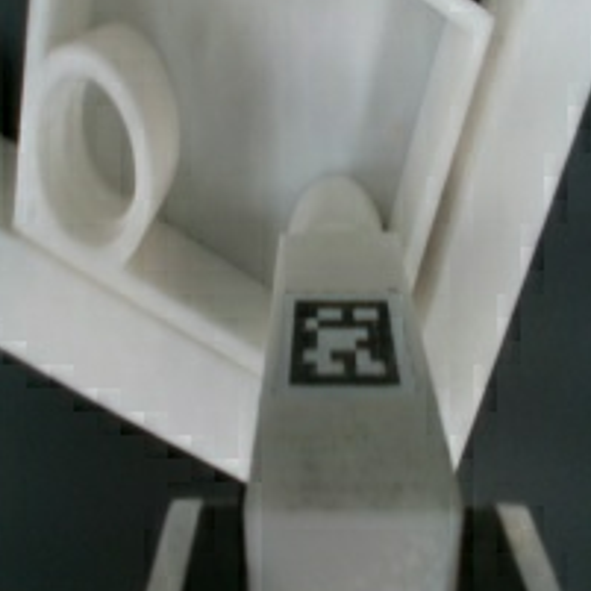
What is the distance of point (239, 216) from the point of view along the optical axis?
0.488 feet

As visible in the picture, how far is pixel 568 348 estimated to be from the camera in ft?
0.512

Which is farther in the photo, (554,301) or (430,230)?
(554,301)

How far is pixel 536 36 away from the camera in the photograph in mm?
108

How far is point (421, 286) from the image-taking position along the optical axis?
130 mm

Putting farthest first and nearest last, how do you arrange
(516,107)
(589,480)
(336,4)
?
1. (589,480)
2. (336,4)
3. (516,107)

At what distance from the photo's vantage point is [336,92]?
13.8cm

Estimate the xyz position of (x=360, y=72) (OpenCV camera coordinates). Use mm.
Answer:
(19, -37, 137)

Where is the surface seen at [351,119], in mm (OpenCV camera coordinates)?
(17, -30, 140)

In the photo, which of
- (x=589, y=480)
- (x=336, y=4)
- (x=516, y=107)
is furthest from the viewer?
(x=589, y=480)

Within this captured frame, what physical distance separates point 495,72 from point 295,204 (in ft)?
0.204

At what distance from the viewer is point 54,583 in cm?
19.2

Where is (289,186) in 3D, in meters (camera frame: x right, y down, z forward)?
(-0.002, -0.019, 0.146)

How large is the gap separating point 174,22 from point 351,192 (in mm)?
59

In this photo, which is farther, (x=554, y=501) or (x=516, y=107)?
(x=554, y=501)

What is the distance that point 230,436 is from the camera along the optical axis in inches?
5.51

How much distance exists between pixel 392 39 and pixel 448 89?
22 millimetres

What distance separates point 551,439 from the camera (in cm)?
16.5

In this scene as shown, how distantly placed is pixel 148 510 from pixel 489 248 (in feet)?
0.438

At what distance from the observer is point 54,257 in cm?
13.0

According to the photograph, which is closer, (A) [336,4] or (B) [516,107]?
(B) [516,107]

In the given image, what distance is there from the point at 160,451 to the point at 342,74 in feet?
0.331
